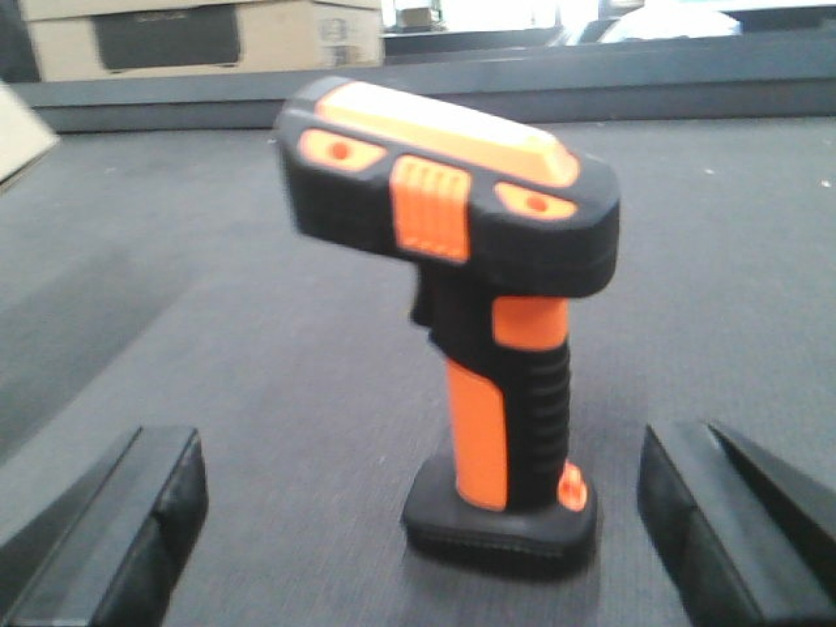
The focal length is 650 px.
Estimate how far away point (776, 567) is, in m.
0.076
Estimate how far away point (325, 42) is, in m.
0.997
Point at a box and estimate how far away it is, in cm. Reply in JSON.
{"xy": [85, 39], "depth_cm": 90.7}
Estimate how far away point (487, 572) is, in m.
0.250
